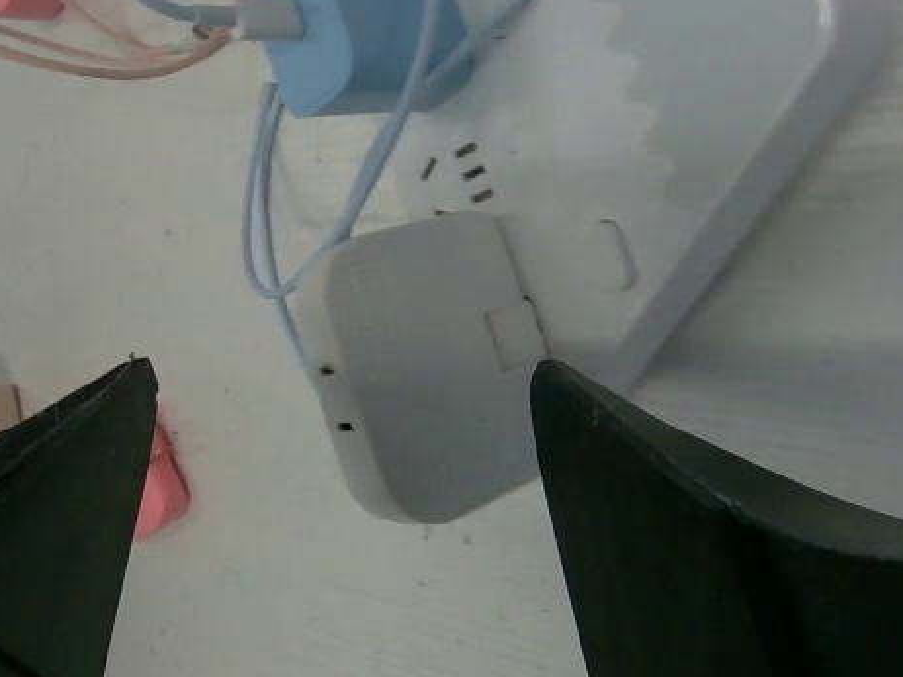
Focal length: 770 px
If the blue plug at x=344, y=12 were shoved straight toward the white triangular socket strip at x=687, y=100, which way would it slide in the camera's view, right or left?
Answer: right
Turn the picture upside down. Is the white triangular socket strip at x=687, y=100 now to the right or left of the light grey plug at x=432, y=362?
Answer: left
